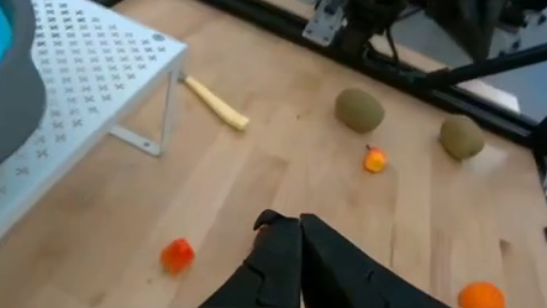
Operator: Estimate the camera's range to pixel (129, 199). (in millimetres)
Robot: 385 mm
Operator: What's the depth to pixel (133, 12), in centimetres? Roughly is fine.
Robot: 62 cm
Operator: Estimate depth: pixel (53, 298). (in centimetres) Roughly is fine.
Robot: 30 cm
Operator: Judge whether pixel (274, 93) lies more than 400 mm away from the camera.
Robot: Yes
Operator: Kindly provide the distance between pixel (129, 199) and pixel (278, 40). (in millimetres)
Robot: 418 mm
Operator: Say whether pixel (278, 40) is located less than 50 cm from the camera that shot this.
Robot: No
